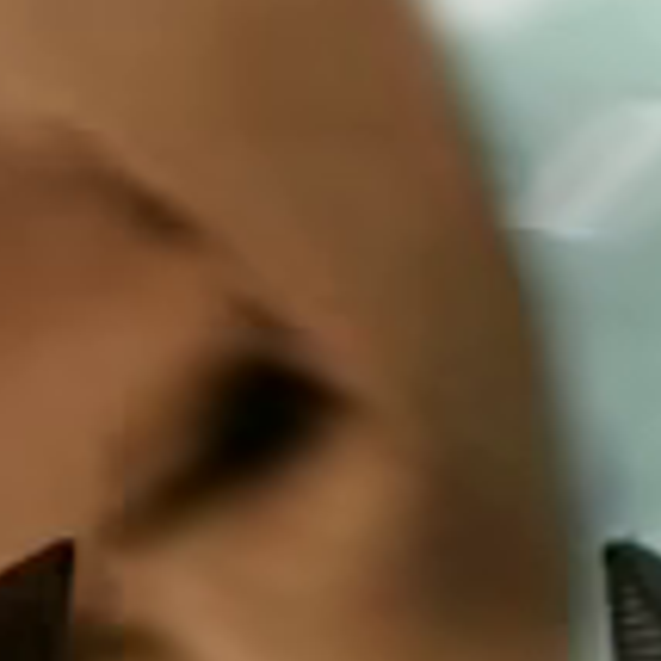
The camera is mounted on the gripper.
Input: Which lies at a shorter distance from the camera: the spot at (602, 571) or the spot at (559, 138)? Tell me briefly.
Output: Should be the spot at (559, 138).
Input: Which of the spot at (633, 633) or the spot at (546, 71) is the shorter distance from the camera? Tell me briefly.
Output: Going with the spot at (546, 71).
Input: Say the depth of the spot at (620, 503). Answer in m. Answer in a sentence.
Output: Its depth is about 0.179 metres.
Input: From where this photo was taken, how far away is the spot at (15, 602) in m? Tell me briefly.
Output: Depth: 0.170 metres.
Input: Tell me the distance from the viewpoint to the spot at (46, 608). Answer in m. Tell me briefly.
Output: 0.178 metres from the camera.
